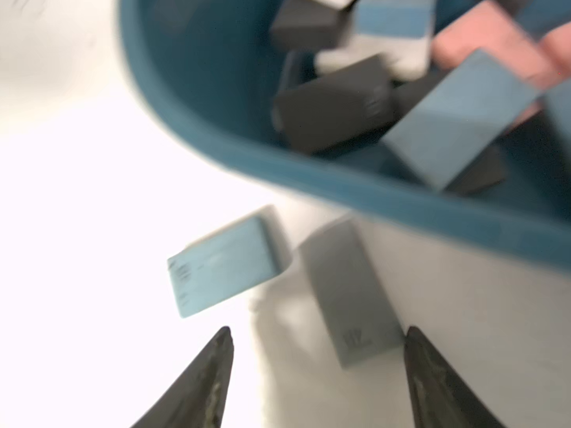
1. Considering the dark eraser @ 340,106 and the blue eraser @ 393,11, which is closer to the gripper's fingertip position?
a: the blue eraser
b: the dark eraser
b
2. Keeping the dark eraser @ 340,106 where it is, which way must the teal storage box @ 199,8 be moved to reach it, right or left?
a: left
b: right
b
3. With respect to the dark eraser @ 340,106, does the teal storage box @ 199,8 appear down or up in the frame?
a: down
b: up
b
